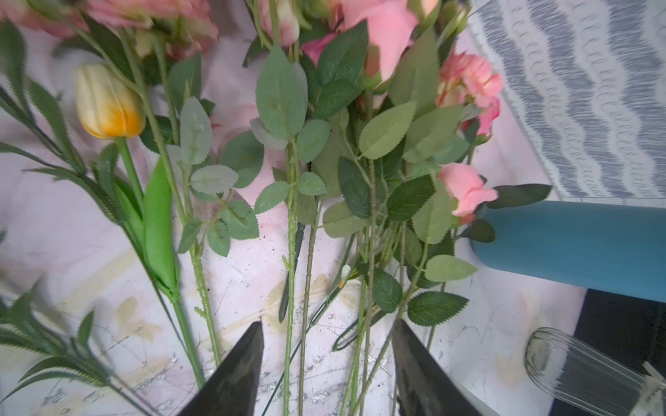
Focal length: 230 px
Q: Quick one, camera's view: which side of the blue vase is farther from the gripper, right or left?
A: right
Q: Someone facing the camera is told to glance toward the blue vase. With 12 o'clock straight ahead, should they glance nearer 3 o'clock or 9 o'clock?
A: 9 o'clock
